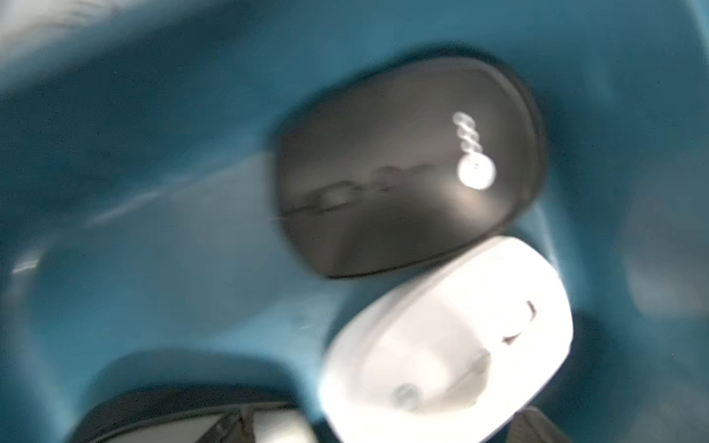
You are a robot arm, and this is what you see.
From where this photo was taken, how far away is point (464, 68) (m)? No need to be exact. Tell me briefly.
That's 0.11 meters.
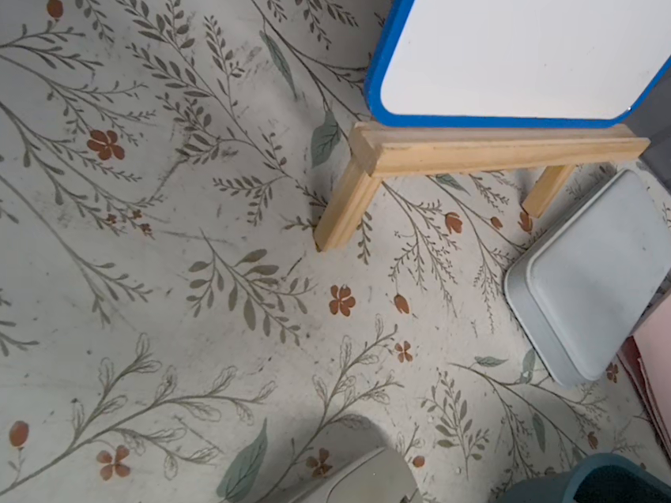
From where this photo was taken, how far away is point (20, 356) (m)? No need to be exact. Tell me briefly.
That's 0.21 meters.
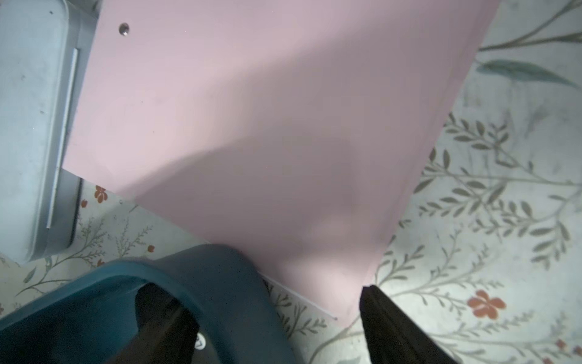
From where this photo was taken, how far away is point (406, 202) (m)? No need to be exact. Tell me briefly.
That's 0.12 meters.
